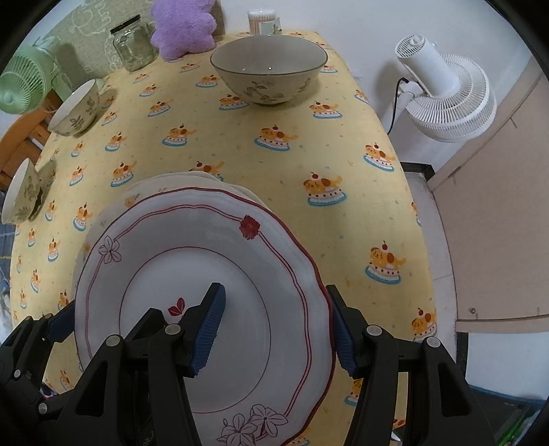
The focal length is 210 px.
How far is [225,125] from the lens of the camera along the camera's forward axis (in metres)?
0.214

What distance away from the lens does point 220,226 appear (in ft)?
0.409

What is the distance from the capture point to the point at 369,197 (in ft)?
0.609

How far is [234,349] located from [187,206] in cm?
9.3

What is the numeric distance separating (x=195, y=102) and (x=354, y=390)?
1.216 feet

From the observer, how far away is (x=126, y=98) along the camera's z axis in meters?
0.253

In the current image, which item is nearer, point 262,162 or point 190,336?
point 190,336

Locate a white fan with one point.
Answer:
(446, 96)

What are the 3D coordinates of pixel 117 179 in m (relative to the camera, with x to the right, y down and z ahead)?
(-0.188, -0.068, 0.199)

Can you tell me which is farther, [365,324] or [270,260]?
[270,260]

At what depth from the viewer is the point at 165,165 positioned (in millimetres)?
200

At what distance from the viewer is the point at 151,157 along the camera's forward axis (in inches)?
8.08

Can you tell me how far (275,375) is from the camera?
9.5 cm

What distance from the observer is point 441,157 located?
83.7 centimetres

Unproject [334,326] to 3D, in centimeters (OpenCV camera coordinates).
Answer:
(2.9, 4.2, 9.0)

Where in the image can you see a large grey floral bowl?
(268, 71)

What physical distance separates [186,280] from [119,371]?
81mm

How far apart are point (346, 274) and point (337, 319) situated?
0.085 meters

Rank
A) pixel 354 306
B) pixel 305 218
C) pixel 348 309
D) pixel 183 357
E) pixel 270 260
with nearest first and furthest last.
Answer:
1. pixel 183 357
2. pixel 348 309
3. pixel 270 260
4. pixel 354 306
5. pixel 305 218
